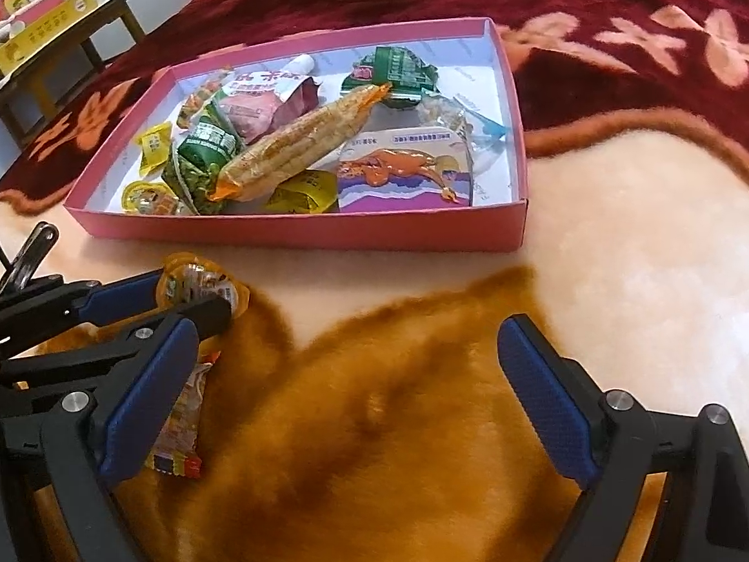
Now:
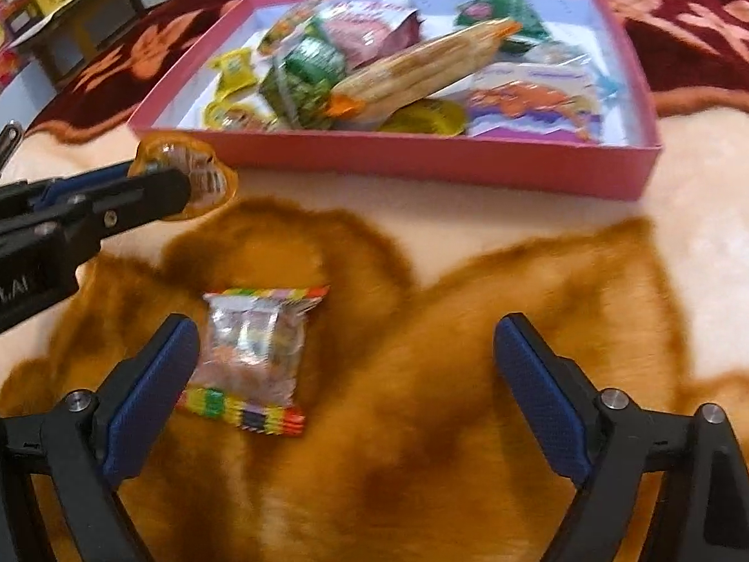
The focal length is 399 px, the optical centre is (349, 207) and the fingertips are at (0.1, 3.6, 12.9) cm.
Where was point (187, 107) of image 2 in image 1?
[116, 185]
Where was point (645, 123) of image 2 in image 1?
[519, 173]
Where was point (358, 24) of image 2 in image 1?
[256, 96]
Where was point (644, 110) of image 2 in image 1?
[519, 159]
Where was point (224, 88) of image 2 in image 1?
[146, 165]
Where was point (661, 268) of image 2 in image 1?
[538, 319]
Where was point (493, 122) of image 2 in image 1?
[360, 192]
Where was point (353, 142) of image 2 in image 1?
[233, 224]
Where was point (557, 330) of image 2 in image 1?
[418, 387]
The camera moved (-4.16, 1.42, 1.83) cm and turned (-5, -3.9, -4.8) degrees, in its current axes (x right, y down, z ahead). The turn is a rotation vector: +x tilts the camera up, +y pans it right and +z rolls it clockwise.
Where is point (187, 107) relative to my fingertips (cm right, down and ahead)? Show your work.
In image 1: (116, 185)
Lens distortion: too large to triangulate
Depth ~ 26.0 cm
Right of the camera ~ -11.5 cm
Down from the camera ~ -7.1 cm
Offset = (right, down, depth) - fingertips = (-11.5, -7.1, 26.0) - (0.1, 3.6, 12.9) = (-11.6, -10.7, 13.1) cm
Is that point where the fingertips would close? no
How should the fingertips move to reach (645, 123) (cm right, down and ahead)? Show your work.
In image 1: (519, 173)
Lens distortion: too large to triangulate
Depth ~ 13.3 cm
Right of the camera ~ 12.7 cm
Down from the camera ~ -3.6 cm
Offset = (right, down, depth) - fingertips = (12.7, -3.6, 13.3) - (0.1, 3.6, 12.9) = (12.6, -7.2, 0.4) cm
Is that point where the fingertips would close? no
